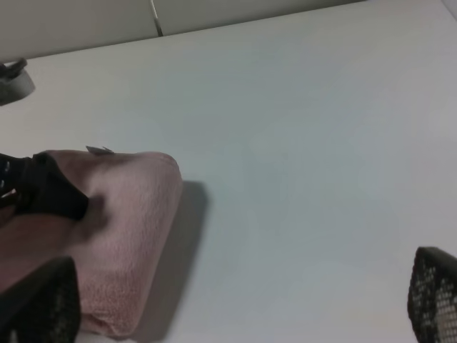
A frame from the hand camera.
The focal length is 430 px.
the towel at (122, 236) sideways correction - 9.0 centimetres left
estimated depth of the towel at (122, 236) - 35.6 centimetres
